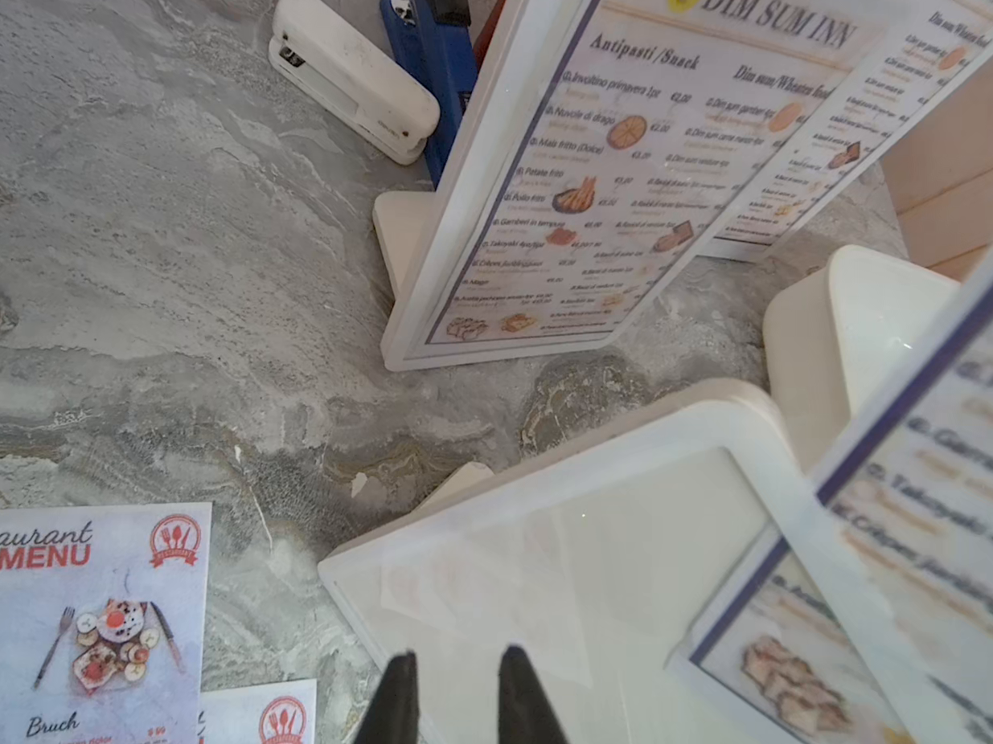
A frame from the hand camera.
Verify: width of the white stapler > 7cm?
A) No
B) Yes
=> A) No
